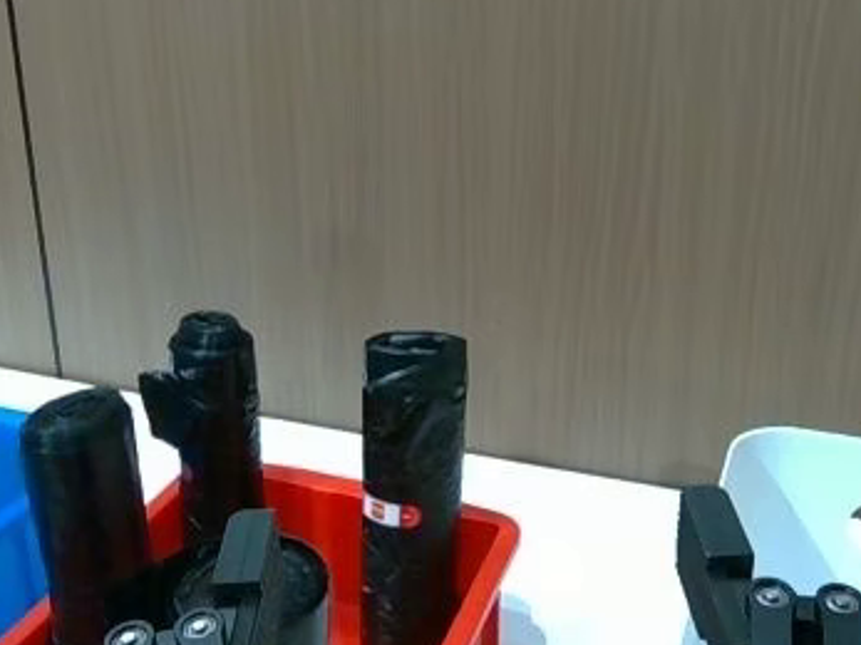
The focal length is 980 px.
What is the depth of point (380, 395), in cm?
41.4
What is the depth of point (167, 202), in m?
0.671
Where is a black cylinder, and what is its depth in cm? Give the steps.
Position in the image: (415, 388)
Edge pixels: (367, 510), (458, 511)
Span in pixels = √((458 − 367)² + (511 − 510)²) = 91 px
True span ≈ 4.1 cm
Distance from the camera = focal length × true span / span in pixels = 980 × 4.1 / 91 = 44.2 cm
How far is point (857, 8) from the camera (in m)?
0.502
